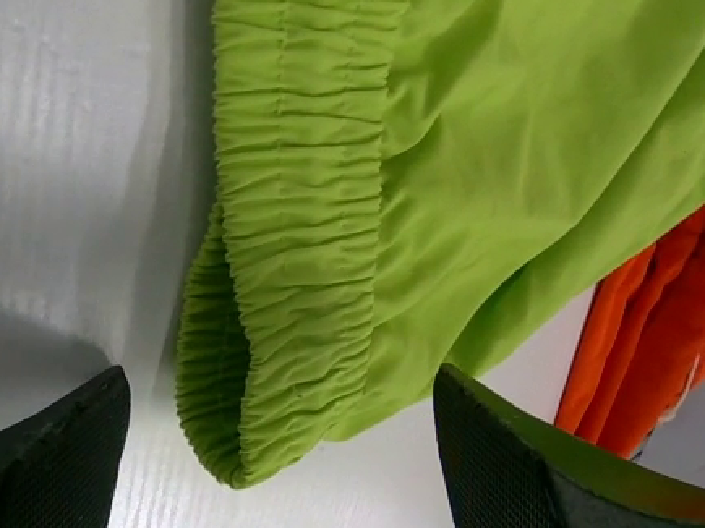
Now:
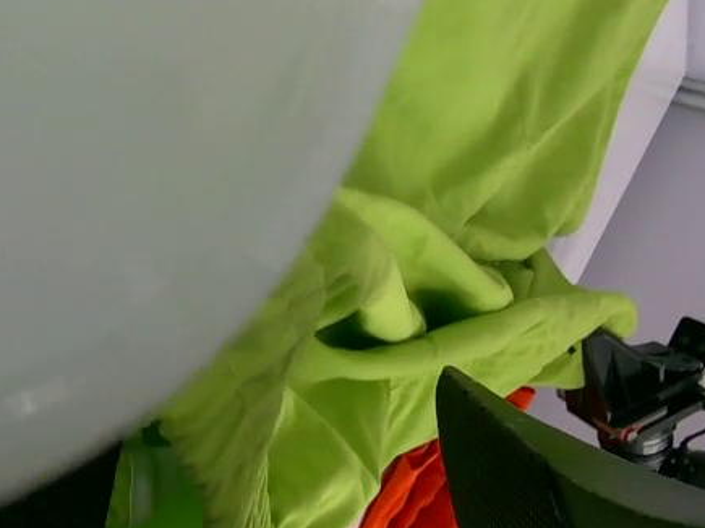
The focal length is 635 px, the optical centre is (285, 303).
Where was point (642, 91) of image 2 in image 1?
out of view
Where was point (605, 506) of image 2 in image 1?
on the gripper
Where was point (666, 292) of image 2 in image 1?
out of view
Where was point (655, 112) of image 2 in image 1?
out of view
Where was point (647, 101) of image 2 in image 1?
out of view
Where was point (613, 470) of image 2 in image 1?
on the gripper
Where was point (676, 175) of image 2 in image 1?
out of view
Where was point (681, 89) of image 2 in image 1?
out of view
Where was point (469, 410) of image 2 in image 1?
on the gripper
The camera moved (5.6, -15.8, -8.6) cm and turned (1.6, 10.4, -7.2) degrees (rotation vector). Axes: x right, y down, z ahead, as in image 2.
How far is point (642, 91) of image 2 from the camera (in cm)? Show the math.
Match in image 1: out of view, so can't triangulate
Estimated depth ≈ 64.8 cm
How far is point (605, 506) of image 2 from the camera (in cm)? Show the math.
Match in image 1: it moves with the camera, so can't triangulate
Estimated depth ≈ 7.1 cm
